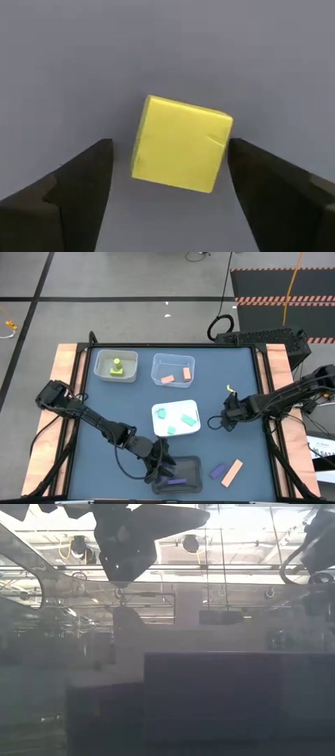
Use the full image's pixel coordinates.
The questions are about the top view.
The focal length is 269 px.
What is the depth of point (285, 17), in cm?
10.0
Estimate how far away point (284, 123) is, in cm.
10.5
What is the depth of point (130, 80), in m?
0.098
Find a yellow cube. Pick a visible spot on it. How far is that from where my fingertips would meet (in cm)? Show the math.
Where the fingertips would meet: pixel (169, 149), depth: about 10.9 cm
Yellow cube: pixel (179, 143), depth: about 8.8 cm
Forward = object depth - fingertip depth = 8.8 - 10.9 = -2.1 cm
Right of the fingertips: about 0.1 cm
Down from the fingertips: about -0.5 cm
Straight-line distance = sqrt(forward^2 + right^2 + down^2) = sqrt((-2.1)^2 + 0.1^2 + (-0.5)^2) = 2.2 cm
